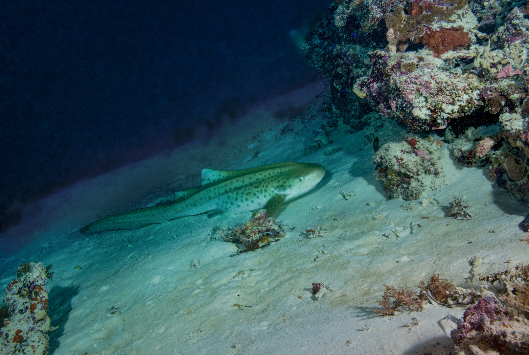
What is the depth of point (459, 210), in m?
2.824
